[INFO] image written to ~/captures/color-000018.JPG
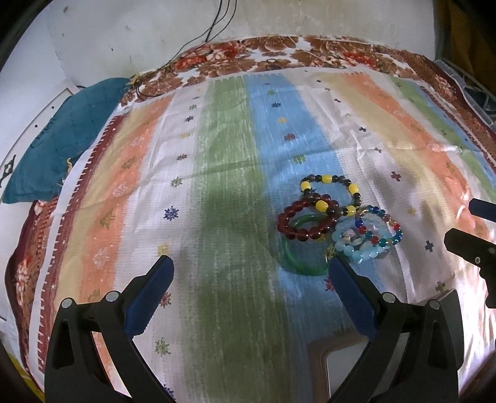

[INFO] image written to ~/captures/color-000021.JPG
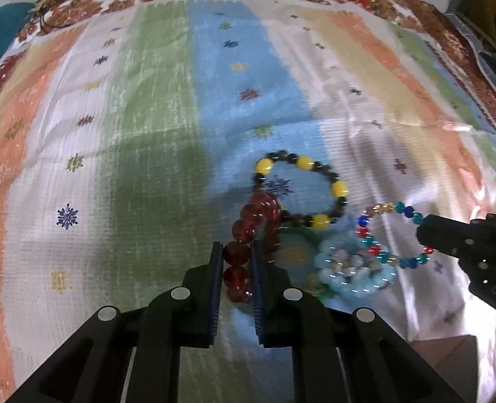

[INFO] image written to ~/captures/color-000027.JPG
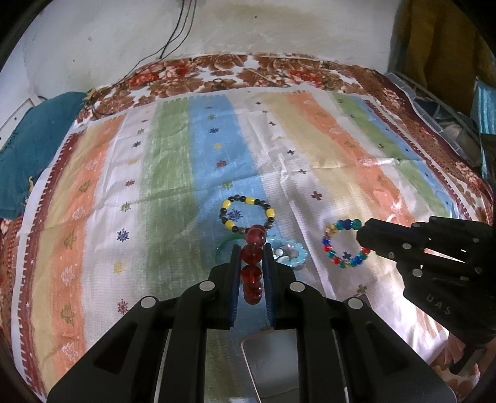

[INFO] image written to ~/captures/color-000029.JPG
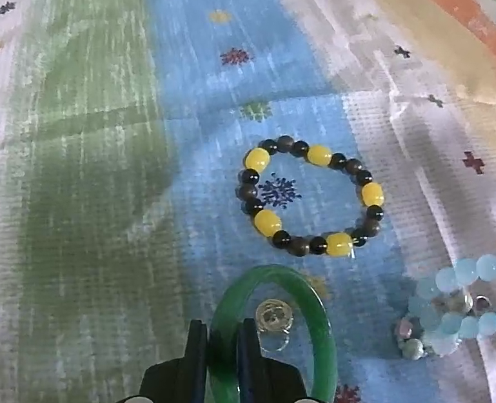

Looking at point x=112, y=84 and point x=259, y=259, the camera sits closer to point x=259, y=259.
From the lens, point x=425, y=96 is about 0.28 meters away.
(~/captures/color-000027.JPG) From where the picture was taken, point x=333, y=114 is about 0.52 meters away.
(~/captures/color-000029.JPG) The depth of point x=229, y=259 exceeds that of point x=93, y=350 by 0.04 meters.
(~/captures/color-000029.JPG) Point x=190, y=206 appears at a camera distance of 0.21 meters.
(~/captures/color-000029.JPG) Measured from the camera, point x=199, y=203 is 0.21 meters away.
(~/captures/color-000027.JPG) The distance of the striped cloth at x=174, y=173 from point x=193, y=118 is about 0.20 meters.
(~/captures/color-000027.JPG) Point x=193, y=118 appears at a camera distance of 0.44 meters.
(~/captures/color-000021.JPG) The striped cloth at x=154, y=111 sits 0.22 meters from the camera.
